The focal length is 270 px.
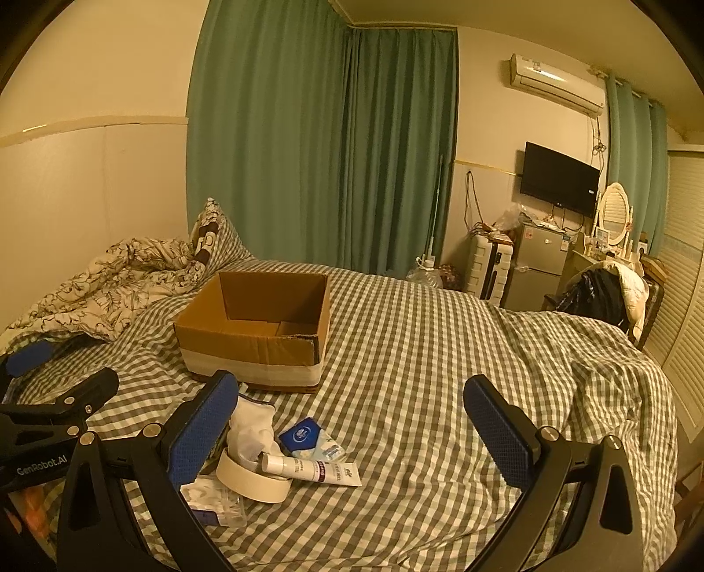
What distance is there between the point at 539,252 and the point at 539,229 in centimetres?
16.1

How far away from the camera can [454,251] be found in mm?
2130

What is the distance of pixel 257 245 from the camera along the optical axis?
1336 mm

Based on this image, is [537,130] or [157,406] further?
[537,130]

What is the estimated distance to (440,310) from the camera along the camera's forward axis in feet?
1.907

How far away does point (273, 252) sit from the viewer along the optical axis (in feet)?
4.882

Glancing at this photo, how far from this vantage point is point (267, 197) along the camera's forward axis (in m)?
1.300

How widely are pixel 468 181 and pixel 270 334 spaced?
2.004 metres

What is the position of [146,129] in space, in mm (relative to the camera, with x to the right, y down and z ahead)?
(-620, -503, 524)

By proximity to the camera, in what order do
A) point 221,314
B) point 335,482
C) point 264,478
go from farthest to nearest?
point 221,314 > point 335,482 > point 264,478

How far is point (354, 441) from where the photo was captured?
0.316 m

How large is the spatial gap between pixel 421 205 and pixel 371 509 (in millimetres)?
2220

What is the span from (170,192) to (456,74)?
2.210 meters

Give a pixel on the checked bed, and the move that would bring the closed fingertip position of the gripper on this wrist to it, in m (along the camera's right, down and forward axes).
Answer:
[418,352], offset (0.117, 0.064, 0.334)

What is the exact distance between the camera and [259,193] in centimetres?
123.5

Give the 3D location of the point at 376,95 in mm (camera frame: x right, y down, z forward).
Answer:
(207, -1690, 1833)

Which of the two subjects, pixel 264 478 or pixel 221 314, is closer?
pixel 264 478

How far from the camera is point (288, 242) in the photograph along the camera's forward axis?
1.596 m
